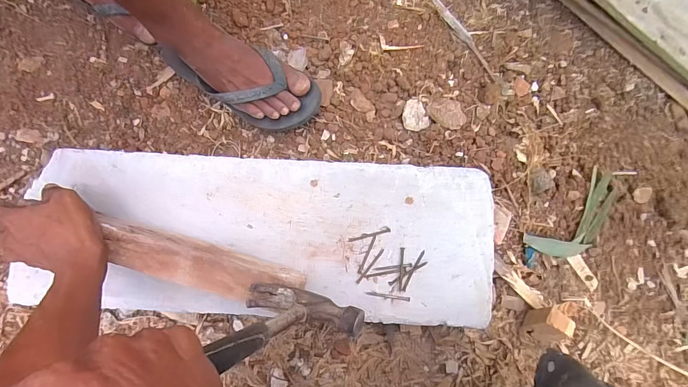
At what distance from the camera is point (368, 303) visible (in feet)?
1.416

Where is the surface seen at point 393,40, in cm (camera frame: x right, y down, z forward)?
(8.0, -24.5, 56.9)

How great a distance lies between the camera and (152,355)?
174mm

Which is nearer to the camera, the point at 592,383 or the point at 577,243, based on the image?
the point at 592,383

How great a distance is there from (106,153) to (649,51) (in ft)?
2.402

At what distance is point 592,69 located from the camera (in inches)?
20.92

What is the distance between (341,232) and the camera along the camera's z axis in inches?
17.26

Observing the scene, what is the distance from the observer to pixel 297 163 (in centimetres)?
44.5

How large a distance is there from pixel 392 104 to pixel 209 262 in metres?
0.350

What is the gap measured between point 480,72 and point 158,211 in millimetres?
509

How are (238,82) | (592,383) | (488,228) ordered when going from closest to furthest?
(592,383) → (488,228) → (238,82)

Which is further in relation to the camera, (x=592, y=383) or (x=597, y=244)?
(x=597, y=244)

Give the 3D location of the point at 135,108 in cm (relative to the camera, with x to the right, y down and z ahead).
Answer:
(-32.3, -13.2, 55.3)

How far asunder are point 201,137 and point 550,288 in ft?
1.891

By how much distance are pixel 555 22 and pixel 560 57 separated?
0.053 m

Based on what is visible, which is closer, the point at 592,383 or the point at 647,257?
the point at 592,383

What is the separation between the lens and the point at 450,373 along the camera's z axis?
50.3cm

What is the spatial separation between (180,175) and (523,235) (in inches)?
19.04

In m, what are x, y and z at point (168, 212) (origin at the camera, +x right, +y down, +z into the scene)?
(-0.219, 0.024, 0.443)

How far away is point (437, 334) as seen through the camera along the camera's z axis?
50.9cm

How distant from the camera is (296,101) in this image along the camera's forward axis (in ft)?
1.652

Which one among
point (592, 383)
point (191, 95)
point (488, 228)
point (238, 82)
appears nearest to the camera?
point (592, 383)

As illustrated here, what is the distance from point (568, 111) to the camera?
538 millimetres
